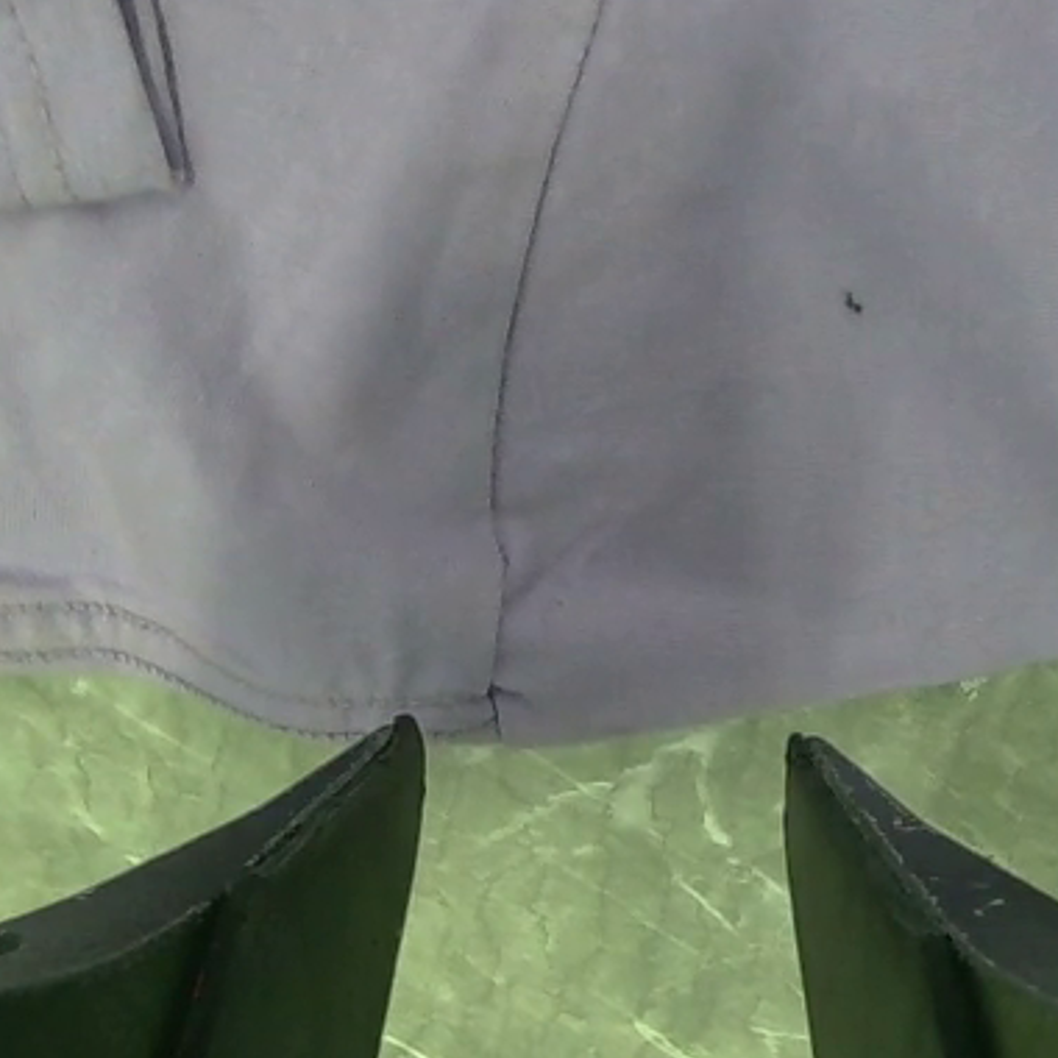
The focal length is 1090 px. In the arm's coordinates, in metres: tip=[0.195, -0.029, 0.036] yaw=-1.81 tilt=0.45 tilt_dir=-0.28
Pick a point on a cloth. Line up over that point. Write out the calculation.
Cloth: pixel (622, 343)
Where the gripper would land: (606, 652)
Offset right in the picture ≈ 0.002 m
Offset up in the picture ≈ 0.049 m
Picture right, in the arm's axes = (cos(yaw), sin(yaw)) = (cos(-1.81), sin(-1.81)) = (-0.237, -0.972)
Picture up, in the arm's axes = (-sin(yaw), cos(yaw)) = (0.972, -0.237)
Move = offset right · picture right + offset up · picture up = 0.002 · (-0.237, -0.972) + 0.049 · (0.972, -0.237) = (0.047, -0.014) m
Target = tip + move = (0.195, -0.029) + (0.047, -0.014) = (0.242, -0.043) m
Length of the move = √(0.047² + (-0.014)²) = 0.049 m
Lined up before the move (within 0.02 m)? 0.049 ≥ 0.02, so no
